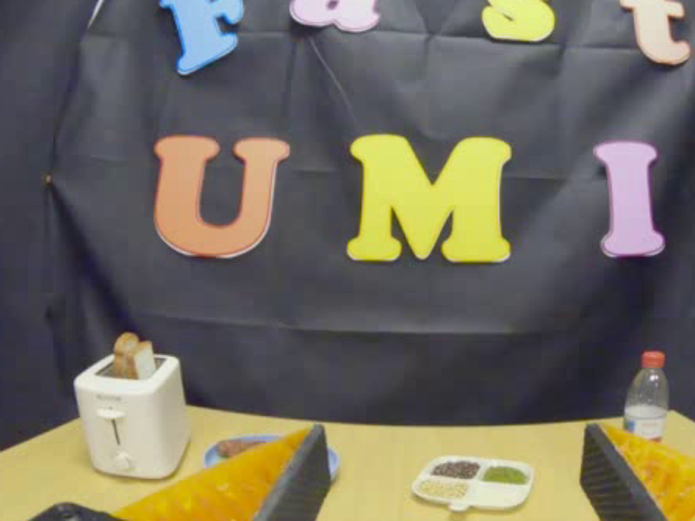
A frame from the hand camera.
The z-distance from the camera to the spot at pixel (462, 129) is 105.7 cm.
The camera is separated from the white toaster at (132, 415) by 58.1 cm.
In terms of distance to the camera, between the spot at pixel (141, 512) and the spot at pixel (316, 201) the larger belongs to the spot at pixel (316, 201).
